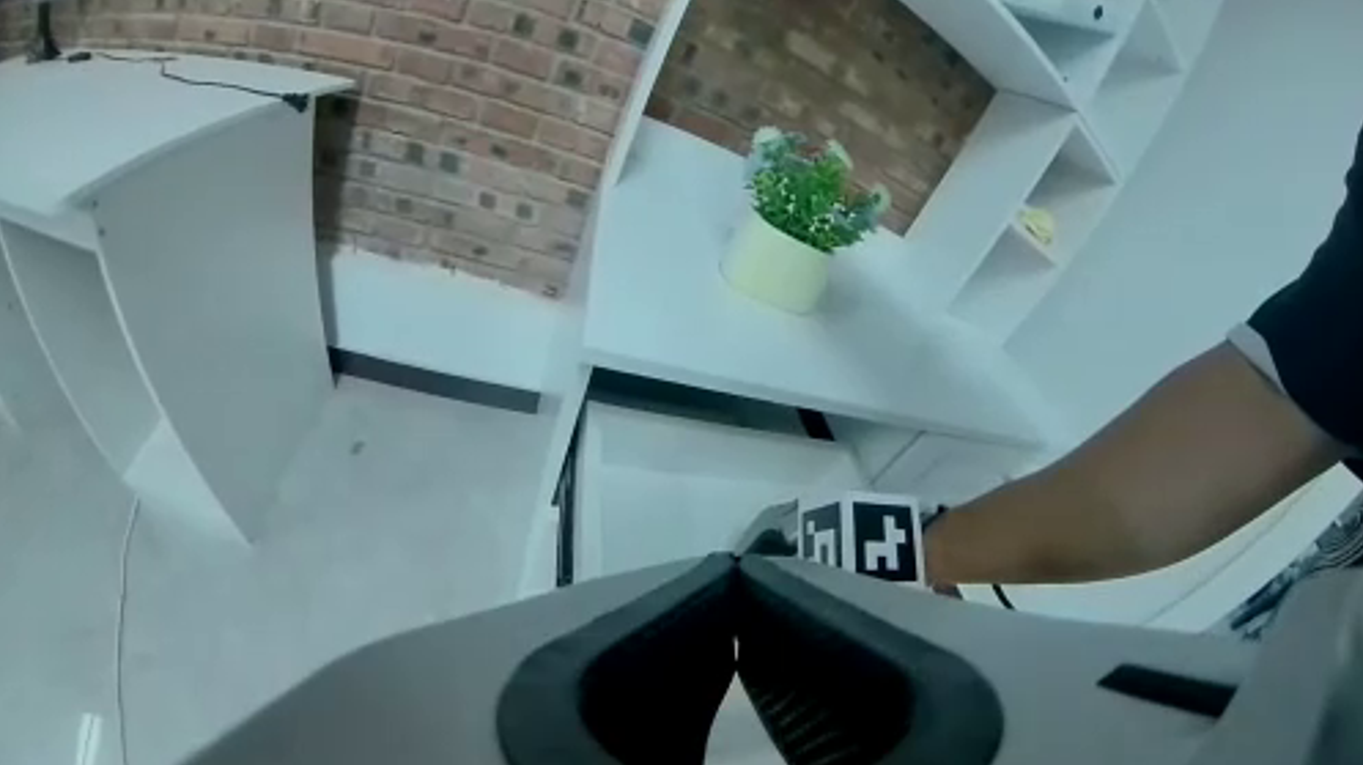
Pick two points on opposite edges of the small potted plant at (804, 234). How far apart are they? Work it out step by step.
Physical span ≈ 17.7 cm
Endpoints: (786, 307), (827, 145)
Span in the image = √((827 - 786)² + (307 - 145)²) = 167 px
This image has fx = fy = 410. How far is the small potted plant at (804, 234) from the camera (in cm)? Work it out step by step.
Depth = focal length × physical span / span in the image = 410 × 17.7 / 167 = 43.5 cm
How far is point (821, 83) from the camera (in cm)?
78.0
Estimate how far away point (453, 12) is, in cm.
54.3
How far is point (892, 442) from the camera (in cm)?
49.8
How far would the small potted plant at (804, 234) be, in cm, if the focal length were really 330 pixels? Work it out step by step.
Depth = focal length × physical span / span in the image = 330 × 17.7 / 167 = 35.0 cm
